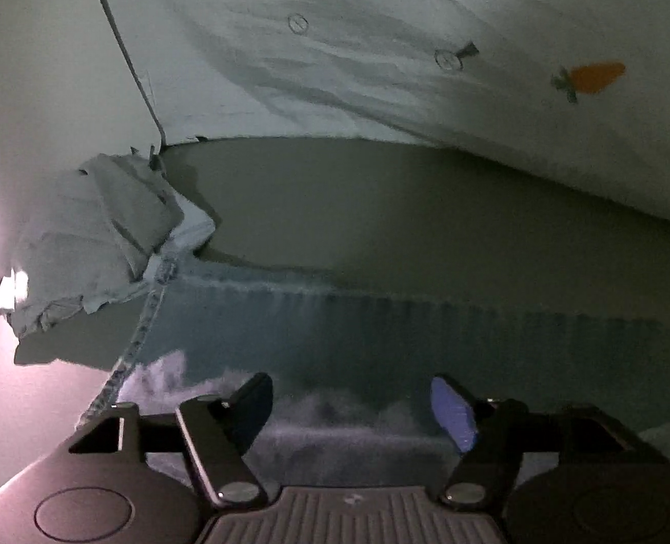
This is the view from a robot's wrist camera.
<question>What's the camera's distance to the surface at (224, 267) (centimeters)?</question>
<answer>35.1 cm.</answer>
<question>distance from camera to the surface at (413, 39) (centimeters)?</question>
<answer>35.4 cm.</answer>
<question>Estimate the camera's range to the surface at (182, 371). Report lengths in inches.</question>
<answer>10.9 in.</answer>
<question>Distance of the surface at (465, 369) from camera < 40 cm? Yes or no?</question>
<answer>Yes.</answer>
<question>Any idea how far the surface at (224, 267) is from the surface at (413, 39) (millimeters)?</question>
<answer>314 mm.</answer>
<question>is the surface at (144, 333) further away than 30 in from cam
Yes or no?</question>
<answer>No.</answer>
